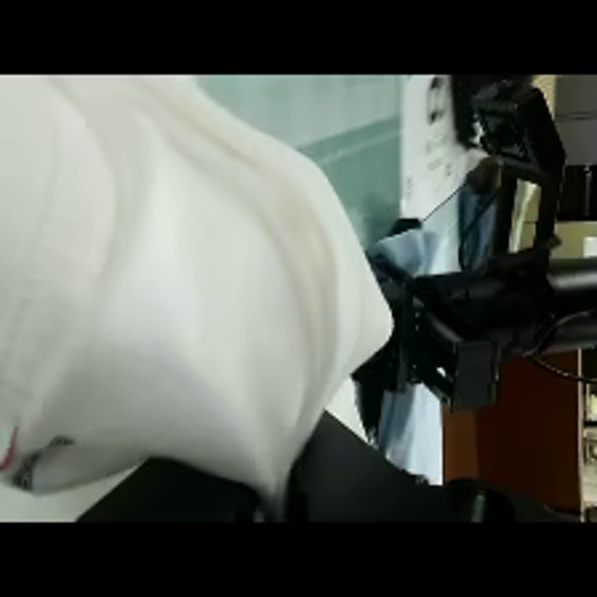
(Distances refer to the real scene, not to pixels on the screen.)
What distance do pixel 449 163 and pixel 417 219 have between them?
0.23 metres

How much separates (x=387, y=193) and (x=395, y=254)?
0.261 ft

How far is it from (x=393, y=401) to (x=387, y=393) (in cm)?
1.1

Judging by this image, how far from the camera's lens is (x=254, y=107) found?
18.06 inches

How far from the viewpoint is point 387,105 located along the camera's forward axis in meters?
0.70

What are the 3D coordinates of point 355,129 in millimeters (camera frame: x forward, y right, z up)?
(631, 76, 177)

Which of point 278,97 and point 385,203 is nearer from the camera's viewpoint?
point 278,97

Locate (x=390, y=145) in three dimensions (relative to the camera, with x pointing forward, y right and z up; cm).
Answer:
(72.3, 12.7, 18.5)

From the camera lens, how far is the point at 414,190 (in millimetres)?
821

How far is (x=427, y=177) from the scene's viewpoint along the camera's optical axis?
2.844 ft

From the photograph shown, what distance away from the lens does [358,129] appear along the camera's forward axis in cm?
63.7

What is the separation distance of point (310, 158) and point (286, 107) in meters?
0.06

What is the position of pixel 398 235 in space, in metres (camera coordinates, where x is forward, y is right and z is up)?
(0.714, 0.134, 0.081)

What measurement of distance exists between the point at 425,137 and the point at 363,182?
0.745 ft

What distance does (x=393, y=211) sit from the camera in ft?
2.47

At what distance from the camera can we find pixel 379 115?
0.69 metres

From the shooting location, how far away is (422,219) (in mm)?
862

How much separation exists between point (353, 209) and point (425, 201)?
0.861 feet

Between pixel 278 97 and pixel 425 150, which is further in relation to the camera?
pixel 425 150

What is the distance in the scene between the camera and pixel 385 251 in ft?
2.28
